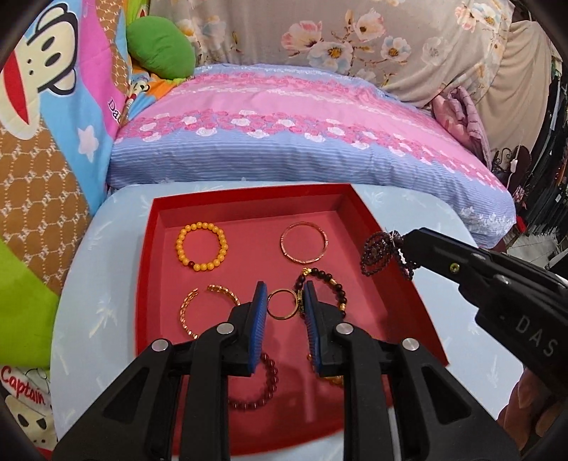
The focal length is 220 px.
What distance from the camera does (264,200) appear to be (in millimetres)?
253

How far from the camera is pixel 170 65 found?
503 millimetres

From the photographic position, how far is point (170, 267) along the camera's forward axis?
0.21 metres

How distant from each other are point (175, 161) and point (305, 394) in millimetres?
368

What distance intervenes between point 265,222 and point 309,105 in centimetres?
41.1

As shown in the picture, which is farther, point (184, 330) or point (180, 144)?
point (180, 144)

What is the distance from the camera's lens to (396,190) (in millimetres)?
362

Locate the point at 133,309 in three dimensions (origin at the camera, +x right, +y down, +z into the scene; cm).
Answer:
(-15.2, 8.0, 17.3)

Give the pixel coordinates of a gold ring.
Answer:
(281, 305)

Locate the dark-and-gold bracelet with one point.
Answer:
(328, 289)

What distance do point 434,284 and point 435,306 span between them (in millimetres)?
33

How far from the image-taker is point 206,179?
355 mm

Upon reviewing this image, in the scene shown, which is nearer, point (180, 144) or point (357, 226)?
point (357, 226)

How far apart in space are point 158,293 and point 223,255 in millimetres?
81

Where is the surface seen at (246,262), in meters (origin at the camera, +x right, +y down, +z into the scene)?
(-0.040, 0.034, 0.229)

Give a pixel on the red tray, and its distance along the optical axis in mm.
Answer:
[147,284], 163 mm

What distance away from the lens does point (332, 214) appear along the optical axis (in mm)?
294

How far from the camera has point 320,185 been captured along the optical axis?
0.850 ft

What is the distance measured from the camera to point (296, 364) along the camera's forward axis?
0.546ft
